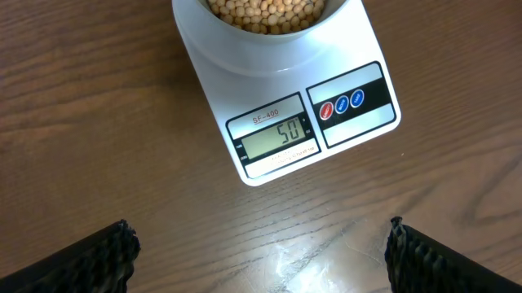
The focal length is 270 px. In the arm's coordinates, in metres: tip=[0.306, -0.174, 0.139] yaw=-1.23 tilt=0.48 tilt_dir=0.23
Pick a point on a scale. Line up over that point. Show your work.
Scale: pixel (358, 97)
Where the gripper would land: (252, 187)
Gap right in the picture ≈ 0.089 m
Gap up in the picture ≈ 0.080 m
Picture right, in the arm's axes = (cos(yaw), sin(yaw)) = (cos(-1.23), sin(-1.23)) = (0.334, -0.942)
Picture up, in the arm's axes = (-sin(yaw), cos(yaw)) = (0.942, 0.334)
Move = gap right × picture right + gap up × picture up = 0.089 × (0.334, -0.942) + 0.080 × (0.942, 0.334) = (0.105, -0.057) m
Goal = tip + move = (0.306, -0.174) + (0.105, -0.057) = (0.411, -0.231) m
Distance to move = √(0.105² + (-0.057)²) = 0.119 m
Lined up before the move (within 0.02 m)? 0.119 ≥ 0.02, so no
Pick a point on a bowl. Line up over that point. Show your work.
Bowl: pixel (269, 41)
Where the gripper would land: (252, 187)
Gap right in the picture ≈ 0.009 m
Gap up in the picture ≈ 0.110 m
Picture right, in the arm's axes = (cos(yaw), sin(yaw)) = (cos(-1.23), sin(-1.23)) = (0.334, -0.942)
Picture up, in the arm's axes = (-sin(yaw), cos(yaw)) = (0.942, 0.334)
Move = gap right × picture right + gap up × picture up = 0.009 × (0.334, -0.942) + 0.110 × (0.942, 0.334) = (0.107, 0.028) m
Goal = tip + move = (0.306, -0.174) + (0.107, 0.028) = (0.413, -0.146) m
Distance to move = √(0.107² + 0.028²) = 0.111 m
Lined up before the move (within 0.02 m)? 0.111 ≥ 0.02, so no
